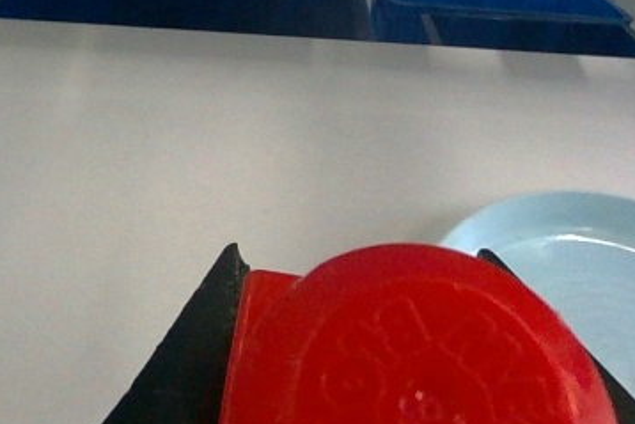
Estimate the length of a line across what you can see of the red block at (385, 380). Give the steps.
True size ≈ 3.5 cm
Opposite edges: (227, 380), (602, 380)
Apparent size = 602 − 227 = 375 px
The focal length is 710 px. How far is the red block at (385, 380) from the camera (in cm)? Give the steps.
Distance from the camera = focal length × true size ÷ apparent size = 710 × 3.5 ÷ 375 = 6.6 cm
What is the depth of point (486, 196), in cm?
37.4
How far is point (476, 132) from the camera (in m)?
0.419
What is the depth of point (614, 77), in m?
0.475
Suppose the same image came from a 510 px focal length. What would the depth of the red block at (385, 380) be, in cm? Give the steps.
Distance from the camera = focal length × true size ÷ apparent size = 510 × 3.5 ÷ 375 = 4.8 cm
